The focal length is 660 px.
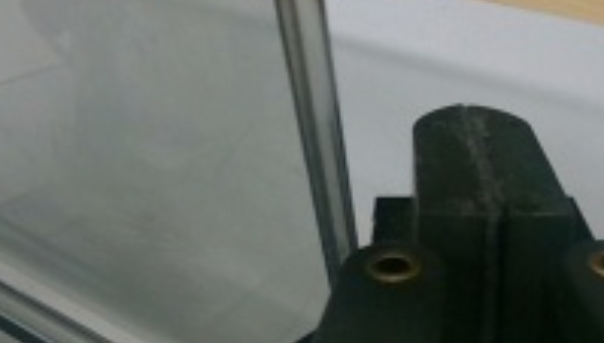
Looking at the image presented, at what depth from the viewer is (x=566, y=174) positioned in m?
0.170

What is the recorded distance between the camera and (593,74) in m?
0.184

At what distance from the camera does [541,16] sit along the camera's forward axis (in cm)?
20.1

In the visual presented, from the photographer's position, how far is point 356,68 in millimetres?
213

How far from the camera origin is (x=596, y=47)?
0.189 meters

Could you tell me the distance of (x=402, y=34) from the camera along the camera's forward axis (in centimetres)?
21.5

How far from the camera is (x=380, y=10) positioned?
8.85 inches

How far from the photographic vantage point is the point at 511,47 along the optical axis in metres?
0.199

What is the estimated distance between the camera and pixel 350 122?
0.202m
